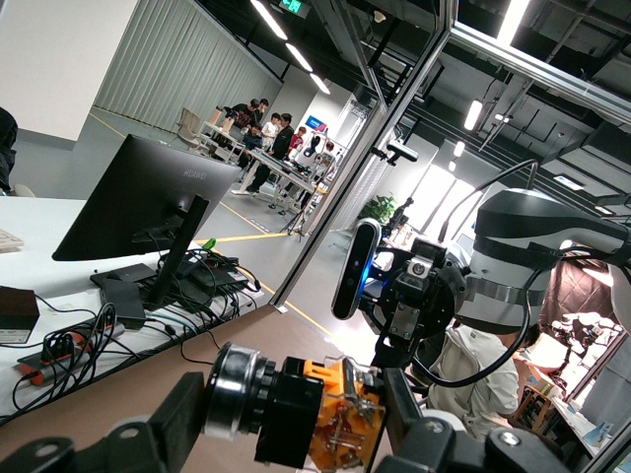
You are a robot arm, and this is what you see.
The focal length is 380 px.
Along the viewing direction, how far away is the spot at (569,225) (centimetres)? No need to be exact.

38

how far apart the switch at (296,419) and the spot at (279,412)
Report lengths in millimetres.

6

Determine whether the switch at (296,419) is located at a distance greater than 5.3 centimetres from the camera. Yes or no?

yes

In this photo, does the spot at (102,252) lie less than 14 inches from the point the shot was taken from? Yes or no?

no

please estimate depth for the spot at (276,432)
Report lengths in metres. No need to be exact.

0.12

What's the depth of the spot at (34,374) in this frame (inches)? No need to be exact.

24

